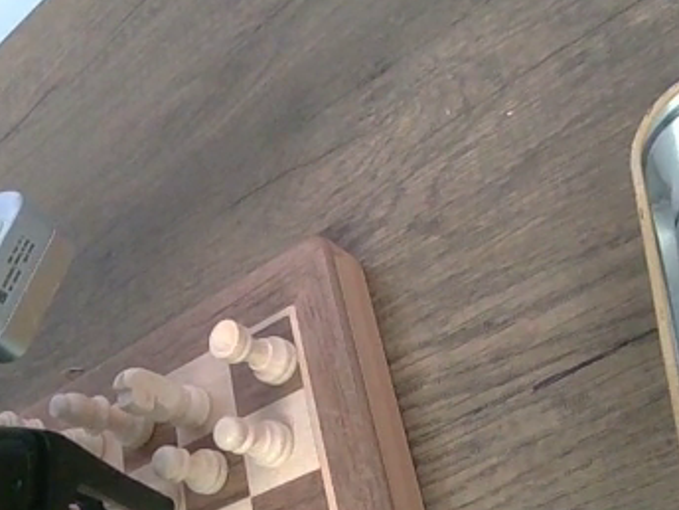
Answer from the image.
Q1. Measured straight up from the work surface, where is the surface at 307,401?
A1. ~25 mm

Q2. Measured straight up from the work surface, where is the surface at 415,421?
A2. ~0 mm

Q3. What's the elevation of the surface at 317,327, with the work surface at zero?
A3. ~25 mm

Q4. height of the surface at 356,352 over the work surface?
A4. ~22 mm

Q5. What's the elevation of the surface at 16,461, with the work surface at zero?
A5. ~127 mm

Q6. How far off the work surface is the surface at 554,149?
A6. ~0 mm

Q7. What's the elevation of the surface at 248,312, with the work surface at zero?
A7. ~25 mm

